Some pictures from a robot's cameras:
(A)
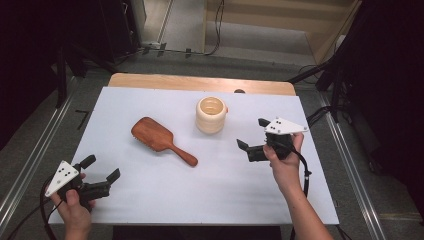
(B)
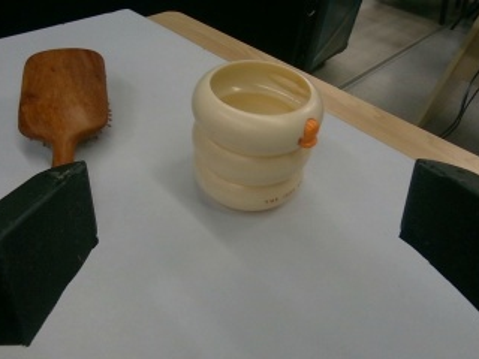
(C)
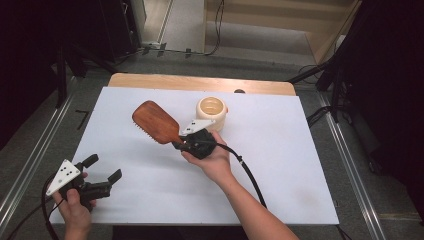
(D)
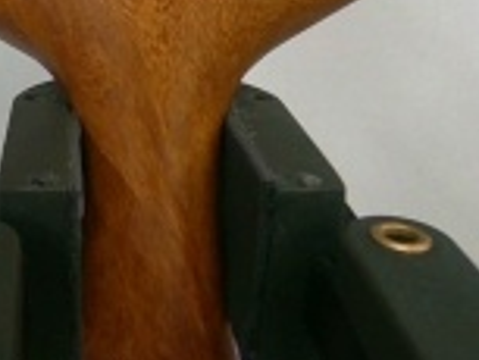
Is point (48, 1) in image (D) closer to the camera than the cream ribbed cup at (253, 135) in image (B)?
yes
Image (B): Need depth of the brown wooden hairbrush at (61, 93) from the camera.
roughly 30.8 centimeters
